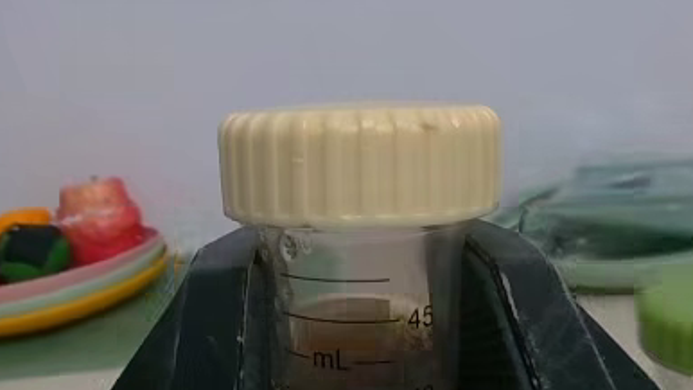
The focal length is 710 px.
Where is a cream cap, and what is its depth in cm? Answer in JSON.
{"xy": [354, 164], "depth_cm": 7.6}
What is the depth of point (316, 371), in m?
0.085
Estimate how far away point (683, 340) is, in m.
0.132
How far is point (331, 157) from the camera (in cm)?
7.6
